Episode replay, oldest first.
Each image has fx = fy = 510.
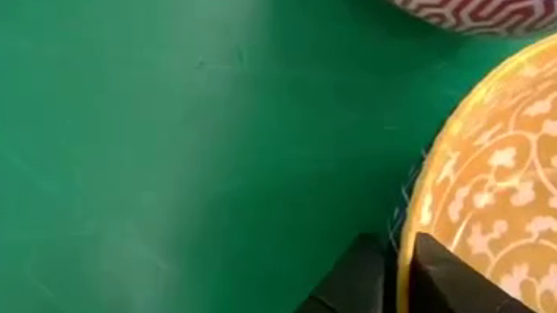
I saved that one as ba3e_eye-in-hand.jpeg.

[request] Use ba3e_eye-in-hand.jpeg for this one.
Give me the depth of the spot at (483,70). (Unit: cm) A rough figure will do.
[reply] 16 cm.
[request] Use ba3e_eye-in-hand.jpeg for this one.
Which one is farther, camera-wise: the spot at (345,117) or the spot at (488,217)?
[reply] The spot at (345,117) is deeper.
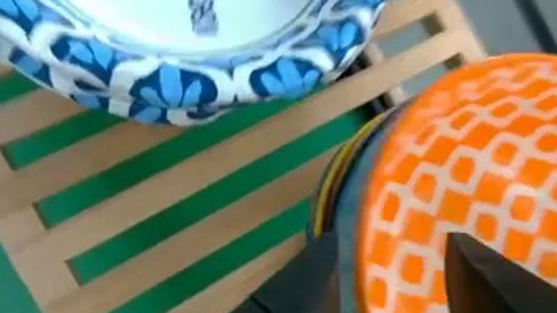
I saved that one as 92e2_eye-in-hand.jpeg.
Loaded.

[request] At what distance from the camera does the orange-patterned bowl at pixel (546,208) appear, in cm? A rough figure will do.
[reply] About 17 cm.
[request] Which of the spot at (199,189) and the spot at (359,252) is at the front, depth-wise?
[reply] The spot at (359,252) is closest.
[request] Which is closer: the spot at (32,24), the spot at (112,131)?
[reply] Pretty sure it's the spot at (32,24).
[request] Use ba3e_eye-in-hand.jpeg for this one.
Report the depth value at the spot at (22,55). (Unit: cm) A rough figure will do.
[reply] Maybe 14 cm.
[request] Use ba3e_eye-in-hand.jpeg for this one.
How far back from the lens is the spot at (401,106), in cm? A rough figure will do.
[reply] Maybe 16 cm.
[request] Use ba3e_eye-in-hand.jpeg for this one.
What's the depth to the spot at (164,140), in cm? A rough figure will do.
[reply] Roughly 14 cm from the viewpoint.
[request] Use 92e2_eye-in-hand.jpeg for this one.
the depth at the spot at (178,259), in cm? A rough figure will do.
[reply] It's 23 cm away.
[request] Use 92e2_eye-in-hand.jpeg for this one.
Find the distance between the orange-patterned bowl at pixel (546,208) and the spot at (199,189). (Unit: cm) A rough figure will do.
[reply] 15 cm or so.
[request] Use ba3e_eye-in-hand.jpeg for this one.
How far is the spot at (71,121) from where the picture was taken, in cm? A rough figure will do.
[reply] Its depth is about 14 cm.
